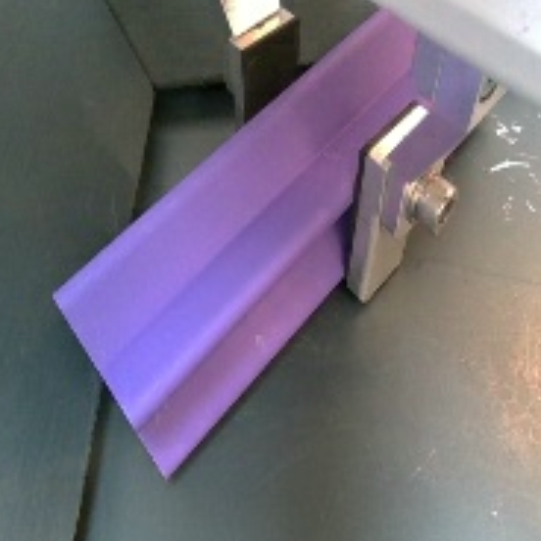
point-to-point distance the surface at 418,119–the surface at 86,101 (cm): 10.9
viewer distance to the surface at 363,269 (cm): 13.8
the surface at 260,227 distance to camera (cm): 13.1
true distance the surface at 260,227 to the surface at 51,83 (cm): 7.9
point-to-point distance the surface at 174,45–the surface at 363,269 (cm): 10.5
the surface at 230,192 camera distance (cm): 12.7
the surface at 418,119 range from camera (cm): 12.1
